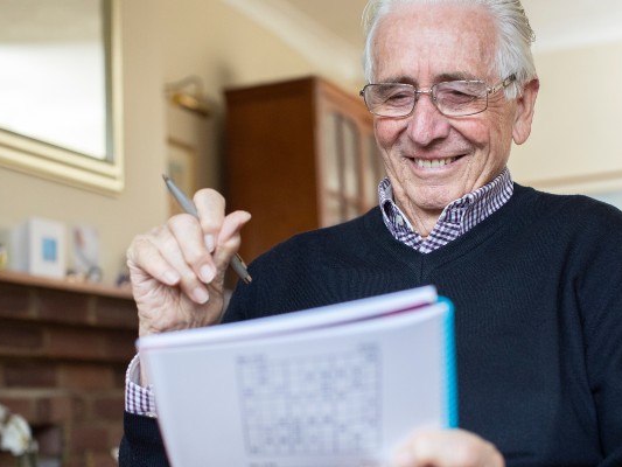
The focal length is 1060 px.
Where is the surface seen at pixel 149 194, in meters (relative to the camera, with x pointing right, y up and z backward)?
(-0.54, 0.13, -3.55)

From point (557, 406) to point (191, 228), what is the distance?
0.42 metres

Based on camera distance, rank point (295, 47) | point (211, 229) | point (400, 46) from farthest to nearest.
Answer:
point (295, 47), point (400, 46), point (211, 229)

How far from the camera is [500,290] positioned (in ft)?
4.02

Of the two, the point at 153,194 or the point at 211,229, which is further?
the point at 153,194

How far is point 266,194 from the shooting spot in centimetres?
444

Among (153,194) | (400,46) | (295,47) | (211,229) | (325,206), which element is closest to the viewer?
(211,229)

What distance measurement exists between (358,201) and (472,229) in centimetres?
349

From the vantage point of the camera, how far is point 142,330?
118 cm

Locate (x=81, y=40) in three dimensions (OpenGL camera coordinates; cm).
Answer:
(-70, 59, -325)

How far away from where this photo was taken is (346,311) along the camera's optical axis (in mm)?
756

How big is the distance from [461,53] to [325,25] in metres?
4.06

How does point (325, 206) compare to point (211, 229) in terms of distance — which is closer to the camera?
point (211, 229)

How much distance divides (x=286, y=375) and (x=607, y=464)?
1.46 feet

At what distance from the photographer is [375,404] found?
77 centimetres

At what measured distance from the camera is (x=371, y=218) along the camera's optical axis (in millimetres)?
1437

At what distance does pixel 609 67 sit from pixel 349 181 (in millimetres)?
1672

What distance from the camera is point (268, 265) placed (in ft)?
4.62

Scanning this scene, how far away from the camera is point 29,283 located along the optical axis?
2795 mm

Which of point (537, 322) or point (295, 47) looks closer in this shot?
point (537, 322)

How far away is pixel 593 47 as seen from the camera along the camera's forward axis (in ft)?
18.1

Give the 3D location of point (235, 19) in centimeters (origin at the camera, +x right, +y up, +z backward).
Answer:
(-34, 95, -471)

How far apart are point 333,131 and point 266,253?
3.19 m
